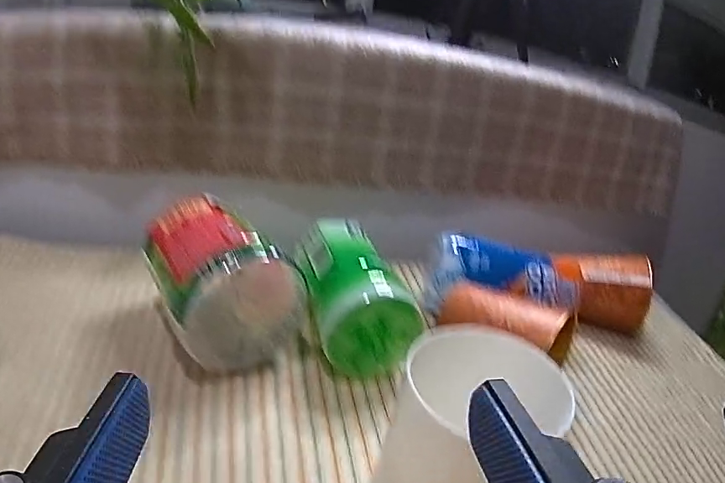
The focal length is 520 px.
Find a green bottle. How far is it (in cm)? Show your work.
Position in the image: (365, 311)
Edges: (314, 325), (391, 270)
Span in pixels = √((391 − 314)² + (325 − 270)²) = 95 px
Physical span ≈ 6.0 cm
Depth = focal length × physical span ÷ span in pixels = 520 × 6.0 ÷ 95 = 32.8 cm
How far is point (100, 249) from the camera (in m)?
0.425
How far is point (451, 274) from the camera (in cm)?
37.3
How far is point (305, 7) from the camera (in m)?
1.109
